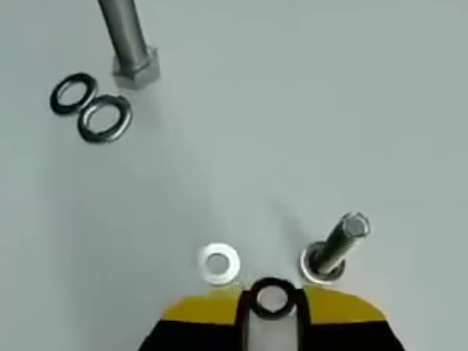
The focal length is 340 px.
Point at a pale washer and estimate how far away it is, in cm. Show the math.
Location: (221, 264)
Opposite edges: (198, 264), (240, 264)
Span in pixels = 240 − 198 = 42 px
Actual span ≈ 1.9 cm
Depth = focal length × actual span ÷ span in pixels = 340 × 1.9 ÷ 42 = 15.4 cm
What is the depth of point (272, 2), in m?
0.26
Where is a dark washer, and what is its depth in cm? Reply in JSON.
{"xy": [272, 299], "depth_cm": 13.8}
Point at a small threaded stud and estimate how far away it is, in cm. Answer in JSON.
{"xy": [334, 246], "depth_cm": 10.9}
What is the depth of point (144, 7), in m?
0.26
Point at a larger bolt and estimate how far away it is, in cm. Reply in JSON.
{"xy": [125, 34], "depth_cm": 17.6}
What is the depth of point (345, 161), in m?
0.18
